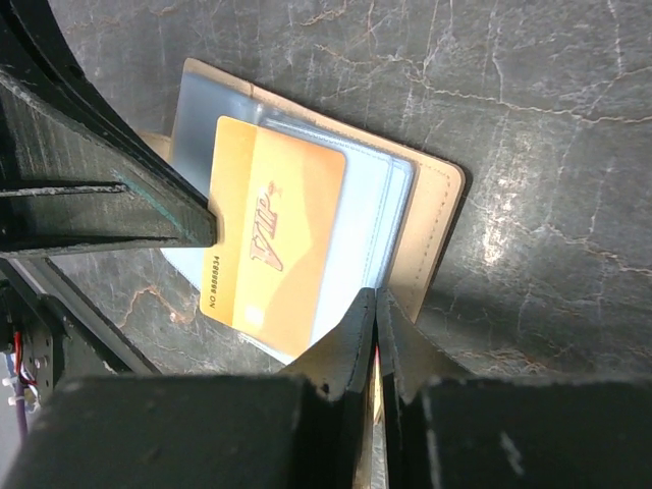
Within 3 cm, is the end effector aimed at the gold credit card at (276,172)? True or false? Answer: False.
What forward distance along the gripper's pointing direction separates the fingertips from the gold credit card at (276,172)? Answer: 4.0 cm or so.
